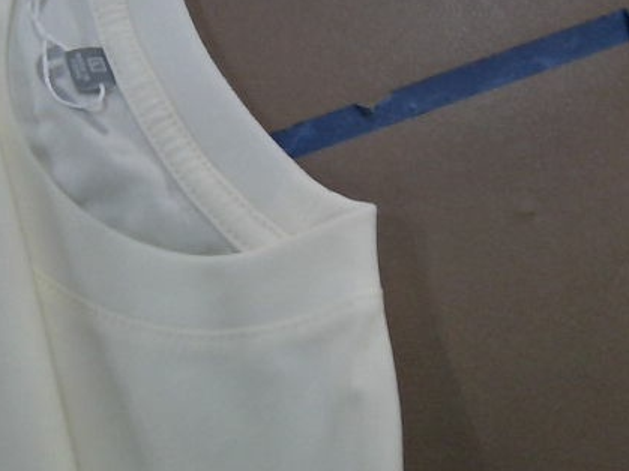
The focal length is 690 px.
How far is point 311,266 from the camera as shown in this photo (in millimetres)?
181

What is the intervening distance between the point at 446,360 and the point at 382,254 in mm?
32

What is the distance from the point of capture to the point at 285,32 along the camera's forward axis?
0.208m

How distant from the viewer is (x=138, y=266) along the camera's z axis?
193 mm

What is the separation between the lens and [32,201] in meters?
0.206

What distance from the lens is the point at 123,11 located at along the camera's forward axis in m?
0.220

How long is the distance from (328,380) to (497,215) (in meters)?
0.061

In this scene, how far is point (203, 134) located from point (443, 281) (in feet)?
0.266

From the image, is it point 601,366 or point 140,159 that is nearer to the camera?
point 601,366

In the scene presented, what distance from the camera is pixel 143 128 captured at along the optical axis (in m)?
0.207

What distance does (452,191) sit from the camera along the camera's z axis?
0.602 feet

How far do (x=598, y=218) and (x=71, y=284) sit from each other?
0.143 meters

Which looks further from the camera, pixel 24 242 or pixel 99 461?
pixel 24 242

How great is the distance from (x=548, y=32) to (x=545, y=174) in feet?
0.143

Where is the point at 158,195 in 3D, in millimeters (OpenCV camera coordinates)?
(-45, -11, 199)

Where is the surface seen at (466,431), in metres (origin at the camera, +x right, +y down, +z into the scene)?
(0.036, 0.047, 0.167)

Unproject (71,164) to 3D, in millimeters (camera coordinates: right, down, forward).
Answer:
(-72, -21, 207)

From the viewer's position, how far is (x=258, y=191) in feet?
0.633

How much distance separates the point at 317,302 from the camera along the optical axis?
0.582ft

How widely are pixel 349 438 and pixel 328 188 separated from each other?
0.217 feet

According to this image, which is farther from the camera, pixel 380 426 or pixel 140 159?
pixel 140 159
